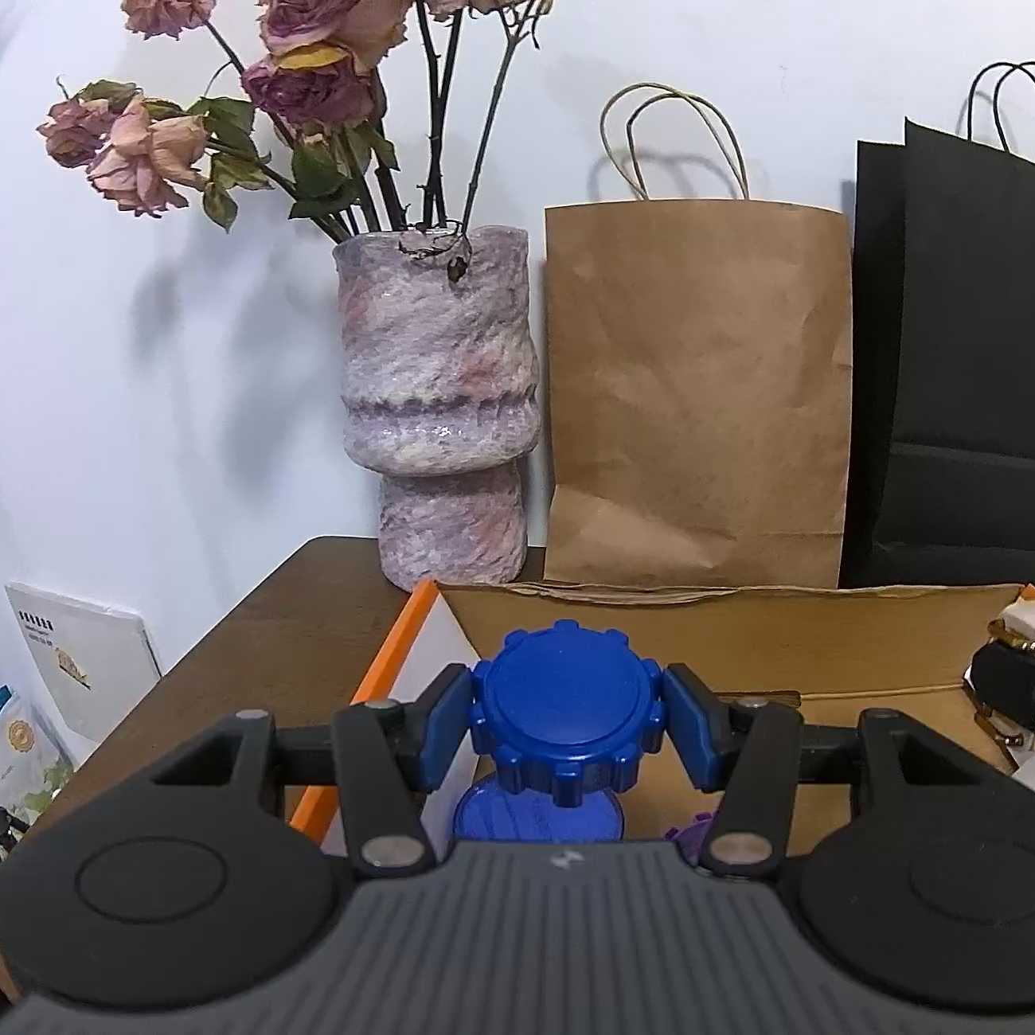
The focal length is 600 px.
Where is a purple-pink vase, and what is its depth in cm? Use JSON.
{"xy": [437, 353], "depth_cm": 31.7}
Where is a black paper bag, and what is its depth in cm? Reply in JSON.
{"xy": [1017, 299], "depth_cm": 26.4}
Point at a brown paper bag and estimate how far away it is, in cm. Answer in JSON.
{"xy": [698, 325], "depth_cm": 34.9}
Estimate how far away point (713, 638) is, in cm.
28.3
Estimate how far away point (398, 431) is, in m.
0.335
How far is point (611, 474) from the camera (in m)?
0.400
